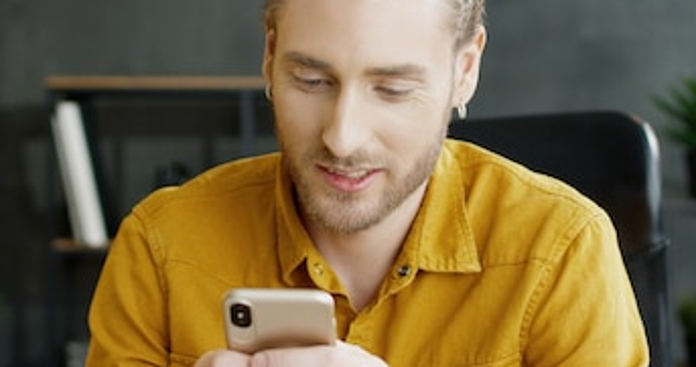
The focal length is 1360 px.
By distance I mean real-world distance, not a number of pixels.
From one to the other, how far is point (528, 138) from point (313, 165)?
1.36ft

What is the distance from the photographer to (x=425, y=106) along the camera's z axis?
4.29 ft

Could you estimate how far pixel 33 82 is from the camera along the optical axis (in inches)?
144

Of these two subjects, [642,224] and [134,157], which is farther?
[134,157]

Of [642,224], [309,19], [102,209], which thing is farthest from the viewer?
[102,209]

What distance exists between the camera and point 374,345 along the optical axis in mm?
1407

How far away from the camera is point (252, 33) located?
373cm

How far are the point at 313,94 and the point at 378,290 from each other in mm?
247

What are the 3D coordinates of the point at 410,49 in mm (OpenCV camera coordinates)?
(59, -126, 1286)

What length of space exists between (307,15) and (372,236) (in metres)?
0.27

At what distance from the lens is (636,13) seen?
150 inches

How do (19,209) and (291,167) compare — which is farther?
(19,209)

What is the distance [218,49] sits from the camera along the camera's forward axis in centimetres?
372

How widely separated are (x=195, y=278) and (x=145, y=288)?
0.18 feet

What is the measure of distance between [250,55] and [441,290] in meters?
2.39

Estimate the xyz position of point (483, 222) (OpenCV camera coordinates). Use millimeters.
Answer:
(142, 40, 1433)

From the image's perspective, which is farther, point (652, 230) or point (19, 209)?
point (19, 209)

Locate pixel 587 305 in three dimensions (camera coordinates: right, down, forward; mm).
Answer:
(234, 119, 1351)

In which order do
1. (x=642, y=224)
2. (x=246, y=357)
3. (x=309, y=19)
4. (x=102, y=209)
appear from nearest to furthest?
(x=246, y=357) < (x=309, y=19) < (x=642, y=224) < (x=102, y=209)

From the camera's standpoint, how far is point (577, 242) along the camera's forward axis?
1380 mm

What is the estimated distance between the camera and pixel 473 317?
1.39 metres

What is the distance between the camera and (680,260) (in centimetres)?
384

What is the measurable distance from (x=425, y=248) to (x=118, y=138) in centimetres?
241
